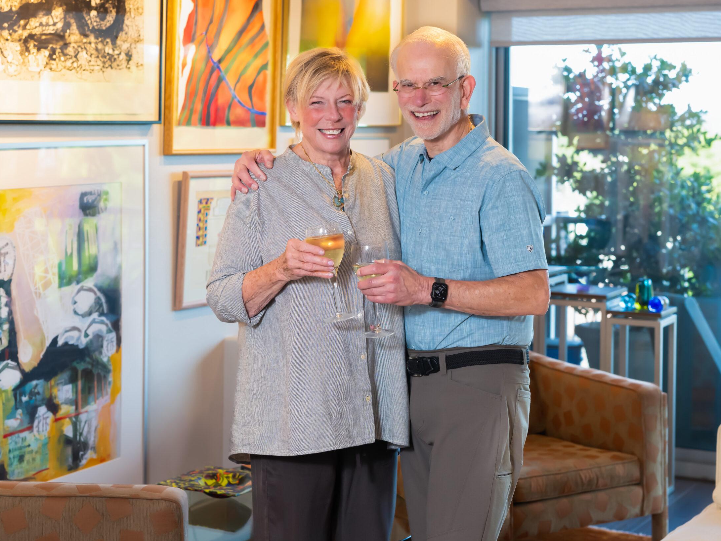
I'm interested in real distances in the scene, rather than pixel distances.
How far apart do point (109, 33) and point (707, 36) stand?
2830mm

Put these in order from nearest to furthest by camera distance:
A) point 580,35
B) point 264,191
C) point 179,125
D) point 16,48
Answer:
point 264,191, point 16,48, point 179,125, point 580,35

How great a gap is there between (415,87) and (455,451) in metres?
0.80

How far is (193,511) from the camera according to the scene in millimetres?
2733

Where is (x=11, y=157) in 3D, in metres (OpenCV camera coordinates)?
(-0.95, -0.31, 2.32)

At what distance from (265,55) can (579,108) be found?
76.4 inches

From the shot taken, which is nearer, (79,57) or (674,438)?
(79,57)

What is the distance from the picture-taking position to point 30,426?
246cm

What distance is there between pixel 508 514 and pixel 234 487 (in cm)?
96

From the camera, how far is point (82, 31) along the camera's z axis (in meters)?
2.45

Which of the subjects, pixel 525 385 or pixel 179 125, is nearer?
pixel 525 385

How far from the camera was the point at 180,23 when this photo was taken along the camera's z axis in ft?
9.44

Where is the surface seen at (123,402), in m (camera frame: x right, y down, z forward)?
(-0.78, 0.44, 2.80)

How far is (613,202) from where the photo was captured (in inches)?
178

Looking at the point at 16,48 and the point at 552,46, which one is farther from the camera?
the point at 552,46

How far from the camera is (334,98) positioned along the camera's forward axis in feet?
5.89

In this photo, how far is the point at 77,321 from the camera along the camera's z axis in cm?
259

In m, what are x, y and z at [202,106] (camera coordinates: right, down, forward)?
(-0.57, -0.59, 3.04)

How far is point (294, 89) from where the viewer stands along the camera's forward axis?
1820mm

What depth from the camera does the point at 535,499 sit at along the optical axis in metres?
3.09

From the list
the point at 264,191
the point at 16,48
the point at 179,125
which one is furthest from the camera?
the point at 179,125

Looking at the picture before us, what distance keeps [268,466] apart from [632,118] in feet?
10.8

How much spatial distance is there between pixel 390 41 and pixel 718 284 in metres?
2.05
